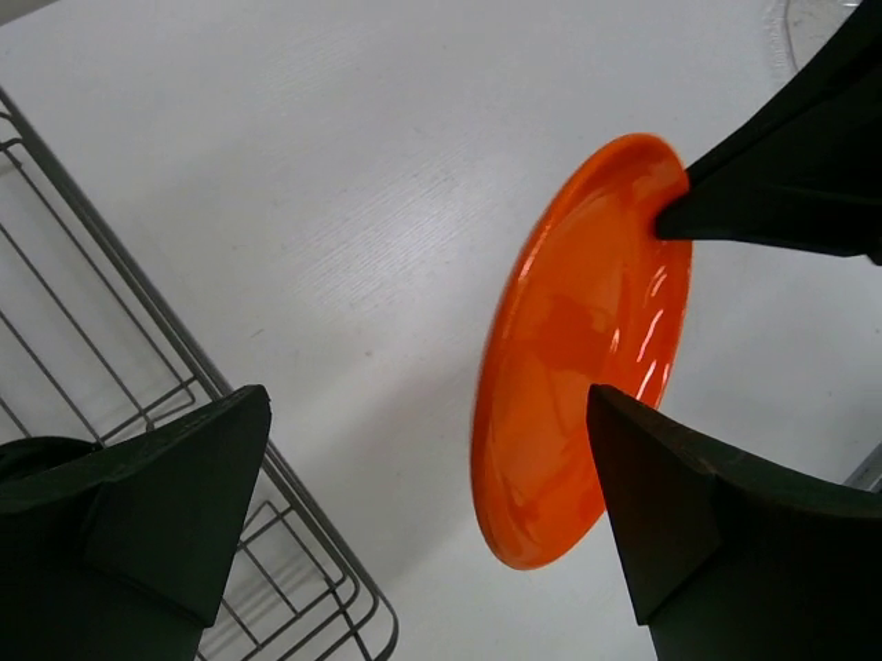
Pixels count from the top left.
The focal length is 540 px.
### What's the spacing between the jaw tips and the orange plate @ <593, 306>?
3.3 inches

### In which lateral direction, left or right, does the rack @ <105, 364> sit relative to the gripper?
Left

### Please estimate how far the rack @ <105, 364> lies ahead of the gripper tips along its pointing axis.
5.2 inches

